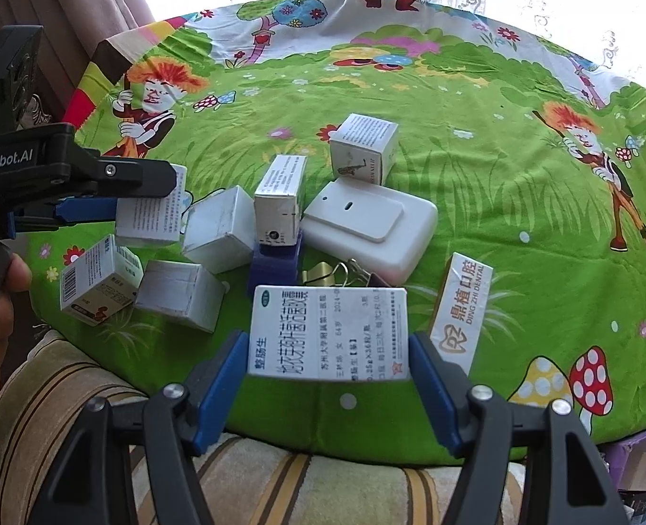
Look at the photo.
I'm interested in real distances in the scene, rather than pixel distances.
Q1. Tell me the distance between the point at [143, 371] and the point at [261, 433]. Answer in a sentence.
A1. Taking depth into account, the point at [143, 371] and the point at [261, 433] are 9.8 centimetres apart.

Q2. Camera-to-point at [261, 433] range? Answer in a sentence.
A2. From the lens, the point at [261, 433] is about 15.3 centimetres away.

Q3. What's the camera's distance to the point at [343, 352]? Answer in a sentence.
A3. The camera is separated from the point at [343, 352] by 11.3 centimetres.

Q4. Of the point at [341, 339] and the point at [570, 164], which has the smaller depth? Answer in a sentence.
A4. Looking at the point at [341, 339] and the point at [570, 164], what sits nearer the lens is the point at [341, 339].

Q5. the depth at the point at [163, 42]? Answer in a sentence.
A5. In camera coordinates, the point at [163, 42] has a depth of 31.6 centimetres.

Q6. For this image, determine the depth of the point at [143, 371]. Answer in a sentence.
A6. From the lens, the point at [143, 371] is about 17.3 centimetres away.

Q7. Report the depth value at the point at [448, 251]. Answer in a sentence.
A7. The distance between the lens and the point at [448, 251] is 19.1 centimetres.

